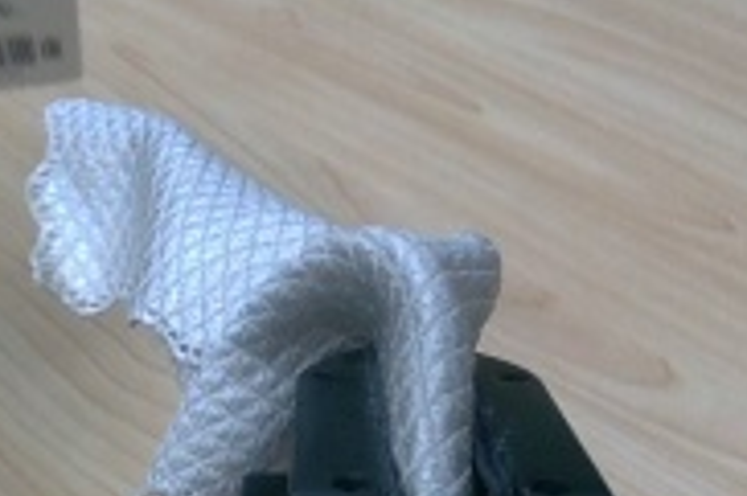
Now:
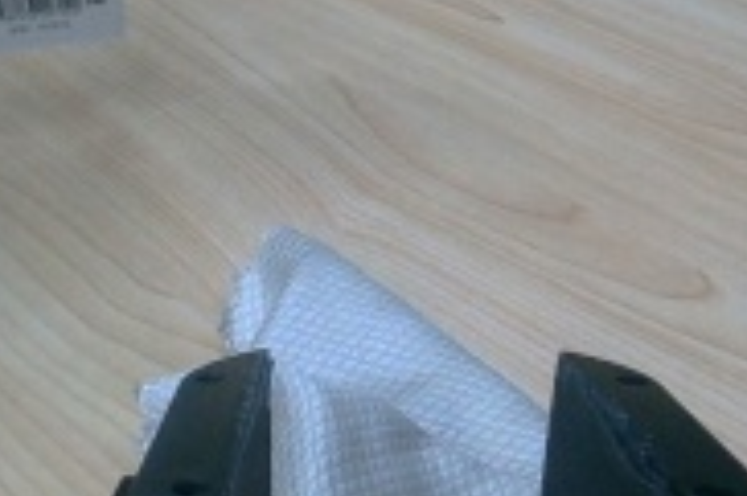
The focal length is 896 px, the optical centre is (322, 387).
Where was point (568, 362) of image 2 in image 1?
moved
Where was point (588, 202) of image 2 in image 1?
[559, 290]
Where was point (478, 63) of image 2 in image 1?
[458, 151]
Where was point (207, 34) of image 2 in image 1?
[203, 116]
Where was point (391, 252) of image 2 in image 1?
hidden
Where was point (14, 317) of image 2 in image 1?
[18, 390]
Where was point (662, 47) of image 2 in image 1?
[630, 140]
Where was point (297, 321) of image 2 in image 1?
hidden
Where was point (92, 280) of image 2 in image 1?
[93, 356]
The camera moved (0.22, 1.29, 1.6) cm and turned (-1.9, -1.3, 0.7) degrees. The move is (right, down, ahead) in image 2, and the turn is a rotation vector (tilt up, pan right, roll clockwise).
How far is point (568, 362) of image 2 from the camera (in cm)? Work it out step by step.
Same point in image 1: it moved, so can't triangulate
Depth by eye ≈ 10.5 cm
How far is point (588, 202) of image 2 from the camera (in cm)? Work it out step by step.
Same point in image 1: (559, 290)
Lens distortion: small
Without the rotation = (559, 290) rotated by (1.9, 1.3, -0.7) degrees = (581, 256)
Shift in y = 256 - 202 = 54 px
Pixels from centre = 256 - 387 = -131 px
Depth = (focal length · move down - pixels from centre · move ahead) / shift = (896 · 1.29 - (-131) · 1.6) / 54 = (1155.84 - (-209.6)) / 54 = 1365.44 / 54 = 25.3 cm
